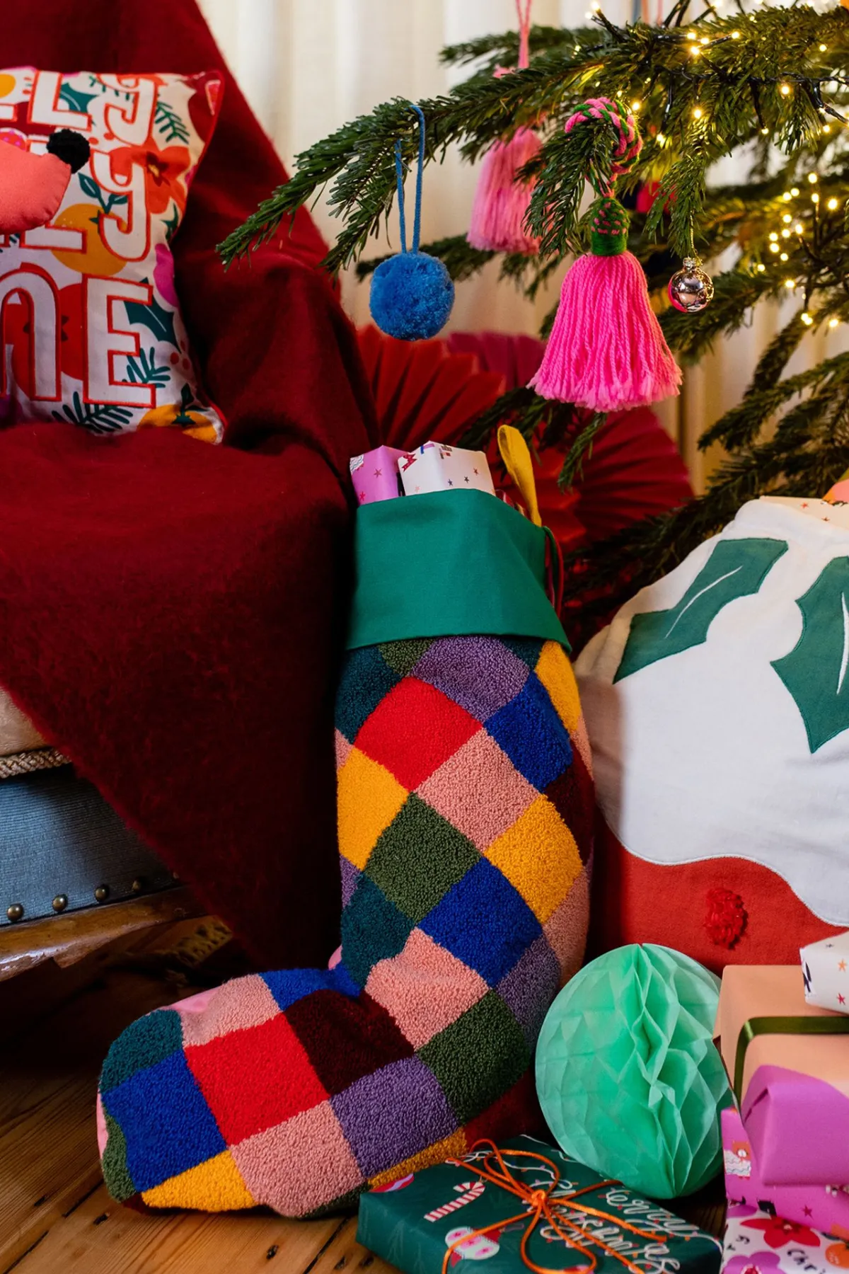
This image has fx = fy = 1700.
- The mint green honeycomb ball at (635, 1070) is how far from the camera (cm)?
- 105.5cm, roughly.
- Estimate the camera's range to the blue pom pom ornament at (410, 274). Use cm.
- About 121.9cm.
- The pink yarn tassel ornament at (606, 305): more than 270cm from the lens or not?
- no
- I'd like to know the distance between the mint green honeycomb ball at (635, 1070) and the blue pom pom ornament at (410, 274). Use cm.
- Looks like 57.1cm.
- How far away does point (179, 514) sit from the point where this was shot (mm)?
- Maybe 1160mm.
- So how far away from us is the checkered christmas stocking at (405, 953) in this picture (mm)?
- Roughly 1128mm from the viewpoint.
